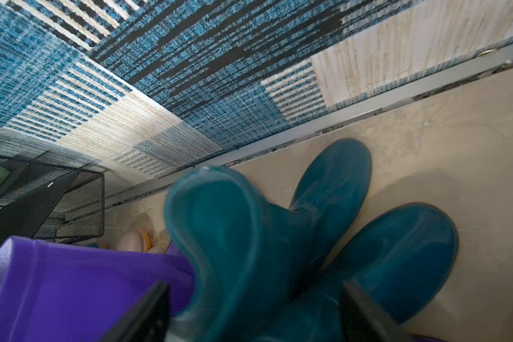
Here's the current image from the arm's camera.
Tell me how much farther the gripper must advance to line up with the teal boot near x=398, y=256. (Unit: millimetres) 97 mm
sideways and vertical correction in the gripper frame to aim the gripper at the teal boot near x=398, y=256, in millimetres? right 141 mm, down 79 mm
